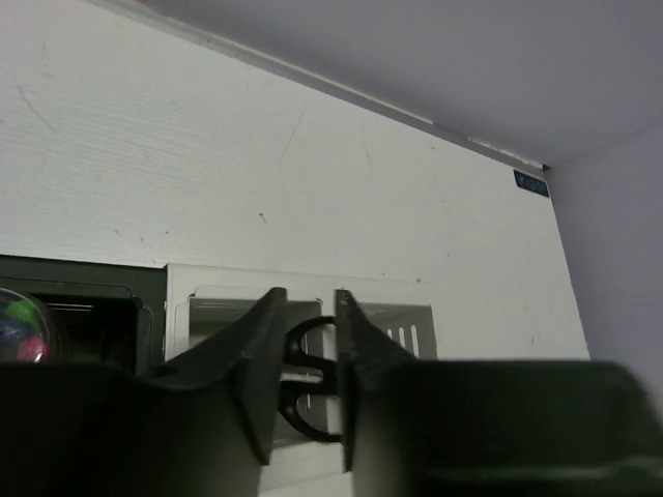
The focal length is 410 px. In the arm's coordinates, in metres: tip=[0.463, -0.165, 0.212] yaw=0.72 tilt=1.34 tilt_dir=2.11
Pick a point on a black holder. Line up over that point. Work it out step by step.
Black holder: at (73, 273)
Going straight down, the gripper lands at: (160, 357)
Error right in the picture: about -0.073 m
Error up in the picture: about 0.014 m
Picture right, in the arm's axes = (cos(yaw), sin(yaw)) = (cos(0.72), sin(0.72)) = (0.752, 0.659)
Picture up, in the arm's axes = (-sin(yaw), cos(yaw)) = (-0.659, 0.752)
Move = error right * picture right + error up * picture up = -0.073 * (0.752, 0.659) + 0.014 * (-0.659, 0.752) = (-0.064, -0.038) m
Target = tip + move = (0.463, -0.165) + (-0.064, -0.038) = (0.399, -0.203) m
Length of the move = sqrt((-0.064)^2 + (-0.038)^2) = 0.074 m
Lined up before the move (within 0.02 m)? 0.074 >= 0.02, so no
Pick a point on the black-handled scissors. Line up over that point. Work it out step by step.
Black-handled scissors: at (313, 360)
Going straight down, the gripper lands at: (160, 357)
Error right in the picture: about 0.045 m
Error up in the picture: about -0.011 m
Picture right, in the arm's axes = (cos(yaw), sin(yaw)) = (cos(0.72), sin(0.72)) = (0.752, 0.659)
Picture up, in the arm's axes = (-sin(yaw), cos(yaw)) = (-0.659, 0.752)
Move = error right * picture right + error up * picture up = 0.045 * (0.752, 0.659) + (-0.011) * (-0.659, 0.752) = (0.041, 0.021) m
Target = tip + move = (0.463, -0.165) + (0.041, 0.021) = (0.504, -0.144) m
Length of the move = sqrt(0.041^2 + 0.021^2) = 0.046 m
Lined up before the move (within 0.02 m)? 0.046 >= 0.02, so no
